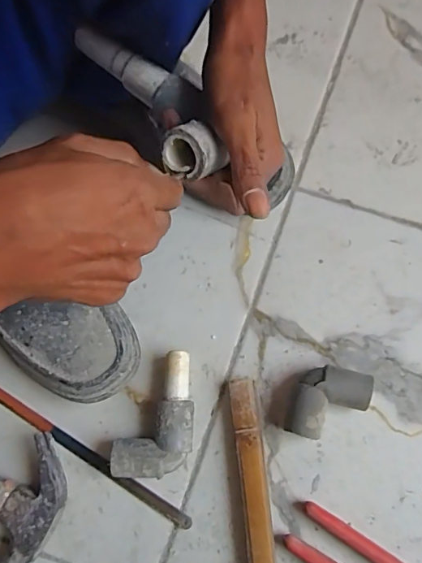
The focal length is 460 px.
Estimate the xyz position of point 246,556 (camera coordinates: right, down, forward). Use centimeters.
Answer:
(3.1, 24.1, 38.3)

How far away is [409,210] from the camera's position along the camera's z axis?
0.457m

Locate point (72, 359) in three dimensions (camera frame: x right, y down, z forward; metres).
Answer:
(-0.116, 0.067, 0.400)

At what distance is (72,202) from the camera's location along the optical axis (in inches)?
8.51

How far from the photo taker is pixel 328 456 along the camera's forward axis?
1.313 feet

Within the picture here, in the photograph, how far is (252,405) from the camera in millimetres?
407

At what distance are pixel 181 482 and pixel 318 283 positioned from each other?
22.8 centimetres

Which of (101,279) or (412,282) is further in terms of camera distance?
(412,282)

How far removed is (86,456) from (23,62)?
0.325 meters

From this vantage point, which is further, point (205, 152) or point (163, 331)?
point (163, 331)

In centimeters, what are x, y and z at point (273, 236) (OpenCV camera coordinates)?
(6.3, -4.5, 46.5)

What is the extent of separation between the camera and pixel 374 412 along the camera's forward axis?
40.8cm

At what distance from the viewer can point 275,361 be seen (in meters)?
0.430

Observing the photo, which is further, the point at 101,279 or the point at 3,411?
the point at 3,411

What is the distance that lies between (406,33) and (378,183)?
0.181m

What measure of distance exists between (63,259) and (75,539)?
0.306m

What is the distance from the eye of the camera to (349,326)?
0.430 meters

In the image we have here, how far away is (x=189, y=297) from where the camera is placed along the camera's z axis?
17.96 inches

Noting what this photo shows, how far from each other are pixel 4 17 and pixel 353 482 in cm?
43.3

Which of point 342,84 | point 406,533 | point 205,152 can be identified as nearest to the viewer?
point 205,152

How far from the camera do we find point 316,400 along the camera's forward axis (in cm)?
38.6

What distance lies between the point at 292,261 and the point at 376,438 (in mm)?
186

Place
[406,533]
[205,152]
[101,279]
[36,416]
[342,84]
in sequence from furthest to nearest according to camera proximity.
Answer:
[342,84], [36,416], [406,533], [205,152], [101,279]
